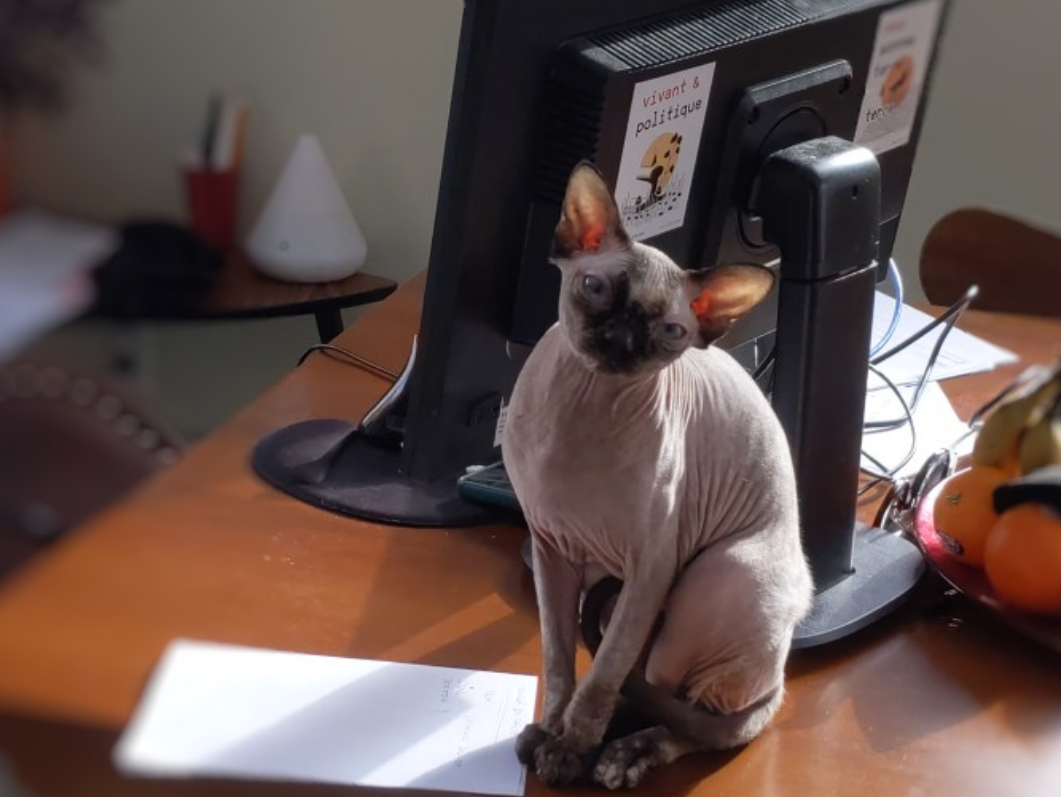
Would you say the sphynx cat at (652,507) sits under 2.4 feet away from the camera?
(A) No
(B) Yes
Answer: A
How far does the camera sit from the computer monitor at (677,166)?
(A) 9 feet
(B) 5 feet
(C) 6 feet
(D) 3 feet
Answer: B
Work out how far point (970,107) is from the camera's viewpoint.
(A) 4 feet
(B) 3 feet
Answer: A
